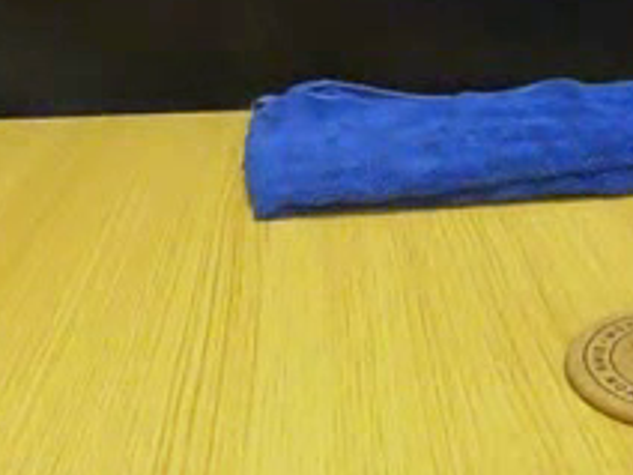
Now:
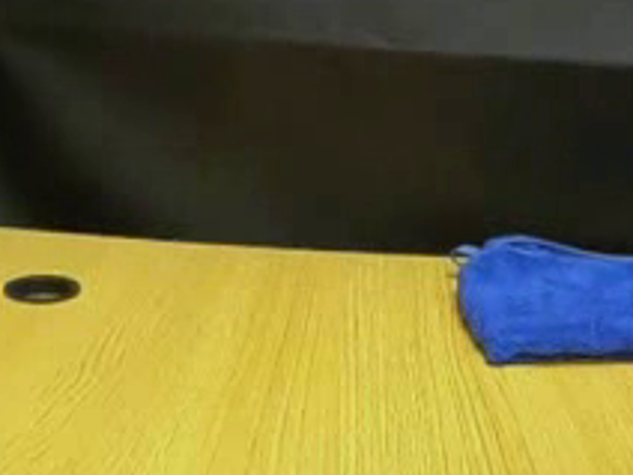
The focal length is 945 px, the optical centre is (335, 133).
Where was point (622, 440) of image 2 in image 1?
[374, 295]
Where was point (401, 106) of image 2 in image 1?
out of view
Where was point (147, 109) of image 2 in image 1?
out of view
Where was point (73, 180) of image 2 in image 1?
out of view
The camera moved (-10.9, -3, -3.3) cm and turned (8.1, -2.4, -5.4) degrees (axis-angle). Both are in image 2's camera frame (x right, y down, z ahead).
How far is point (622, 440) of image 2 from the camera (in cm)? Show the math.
In image 1: (374, 295)
Lens distortion: too large to triangulate
Estimated depth: about 39.5 cm
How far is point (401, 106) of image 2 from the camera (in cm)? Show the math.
In image 1: out of view, so can't triangulate
Estimated depth: about 67.1 cm
